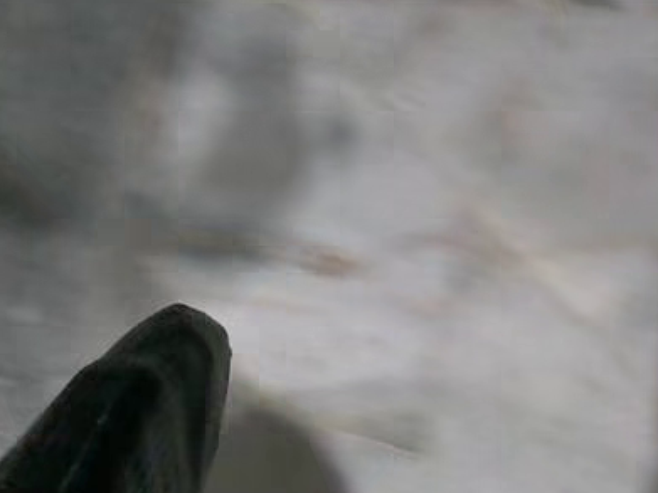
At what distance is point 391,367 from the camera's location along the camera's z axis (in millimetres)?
700

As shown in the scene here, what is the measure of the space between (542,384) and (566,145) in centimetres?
27.9

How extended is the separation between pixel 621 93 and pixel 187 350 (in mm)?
818

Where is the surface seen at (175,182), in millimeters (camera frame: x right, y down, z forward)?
(-173, -71, 819)

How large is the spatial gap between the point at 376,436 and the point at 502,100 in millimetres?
407

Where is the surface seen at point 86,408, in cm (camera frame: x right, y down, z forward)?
(-2.4, 1.6, 7.1)

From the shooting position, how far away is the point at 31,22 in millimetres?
877

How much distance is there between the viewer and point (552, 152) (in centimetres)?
78.0

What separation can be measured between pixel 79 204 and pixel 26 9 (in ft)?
0.811

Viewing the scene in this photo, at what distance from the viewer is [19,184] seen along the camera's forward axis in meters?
0.852

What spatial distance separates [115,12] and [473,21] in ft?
1.394

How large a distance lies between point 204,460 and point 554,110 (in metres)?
0.774

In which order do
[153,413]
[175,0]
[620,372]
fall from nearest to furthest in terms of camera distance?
1. [153,413]
2. [620,372]
3. [175,0]

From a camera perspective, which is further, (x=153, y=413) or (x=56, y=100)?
(x=56, y=100)

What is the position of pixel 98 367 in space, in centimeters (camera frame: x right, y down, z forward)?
(-2.6, 1.4, 8.0)

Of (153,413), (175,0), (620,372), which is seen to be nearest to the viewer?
(153,413)

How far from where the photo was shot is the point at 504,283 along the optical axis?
73.6cm

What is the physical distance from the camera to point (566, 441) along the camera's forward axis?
677mm

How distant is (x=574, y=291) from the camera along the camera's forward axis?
74.0cm

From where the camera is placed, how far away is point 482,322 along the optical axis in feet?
2.355

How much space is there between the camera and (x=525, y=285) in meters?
0.737

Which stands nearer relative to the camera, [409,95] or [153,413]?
[153,413]
